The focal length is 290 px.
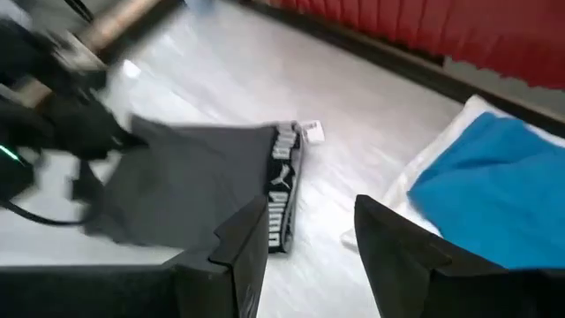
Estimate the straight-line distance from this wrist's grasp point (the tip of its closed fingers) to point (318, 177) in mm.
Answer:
283

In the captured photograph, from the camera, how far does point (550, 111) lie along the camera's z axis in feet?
1.12

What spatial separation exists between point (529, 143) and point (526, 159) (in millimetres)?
26

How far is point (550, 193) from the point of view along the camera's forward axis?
0.28m

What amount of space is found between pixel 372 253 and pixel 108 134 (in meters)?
0.40

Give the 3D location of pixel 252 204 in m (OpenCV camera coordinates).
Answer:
(-0.010, 0.015, 0.094)

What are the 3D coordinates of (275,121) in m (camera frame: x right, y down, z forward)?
(-0.012, -0.060, 0.449)

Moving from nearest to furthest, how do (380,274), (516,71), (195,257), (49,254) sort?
(195,257) < (380,274) < (516,71) < (49,254)

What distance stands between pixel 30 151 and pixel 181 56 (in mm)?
360

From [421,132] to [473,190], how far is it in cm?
10.3

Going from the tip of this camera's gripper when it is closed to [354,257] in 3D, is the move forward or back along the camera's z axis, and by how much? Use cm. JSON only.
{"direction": "forward", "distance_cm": 22.5}

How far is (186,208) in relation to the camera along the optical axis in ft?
1.37

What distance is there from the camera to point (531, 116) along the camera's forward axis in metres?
0.35

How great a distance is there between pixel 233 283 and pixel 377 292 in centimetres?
5.0

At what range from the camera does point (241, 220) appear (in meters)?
0.08

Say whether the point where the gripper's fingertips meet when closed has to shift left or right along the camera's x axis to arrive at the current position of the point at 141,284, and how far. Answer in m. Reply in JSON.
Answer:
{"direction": "left", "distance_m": 0.028}

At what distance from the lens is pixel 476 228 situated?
290 millimetres

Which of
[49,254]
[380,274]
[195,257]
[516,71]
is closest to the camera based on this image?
[195,257]

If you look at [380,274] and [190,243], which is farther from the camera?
[190,243]

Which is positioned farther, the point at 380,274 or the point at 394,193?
the point at 394,193

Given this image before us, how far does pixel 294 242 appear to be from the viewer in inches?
14.16

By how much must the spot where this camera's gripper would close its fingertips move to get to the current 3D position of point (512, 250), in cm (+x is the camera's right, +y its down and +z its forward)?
(20.8, 6.7, 16.0)

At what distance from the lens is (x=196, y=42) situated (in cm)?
58.8

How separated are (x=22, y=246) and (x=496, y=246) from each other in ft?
2.19

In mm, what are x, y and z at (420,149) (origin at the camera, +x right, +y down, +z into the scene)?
(179, -14, 371)

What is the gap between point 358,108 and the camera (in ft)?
1.39
